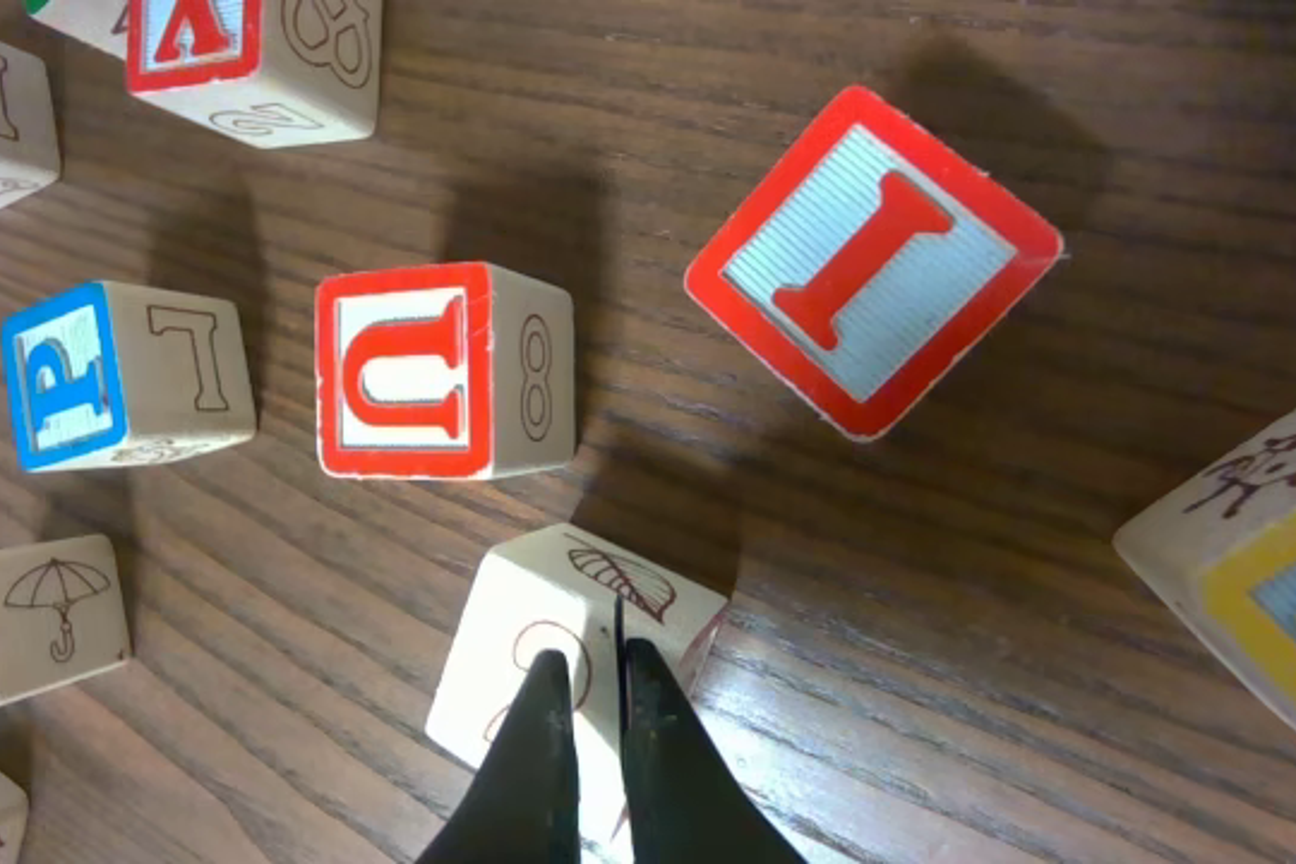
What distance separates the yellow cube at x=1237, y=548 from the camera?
75 millimetres
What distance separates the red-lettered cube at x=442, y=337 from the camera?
108 millimetres
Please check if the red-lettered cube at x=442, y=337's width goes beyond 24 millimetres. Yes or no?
Yes
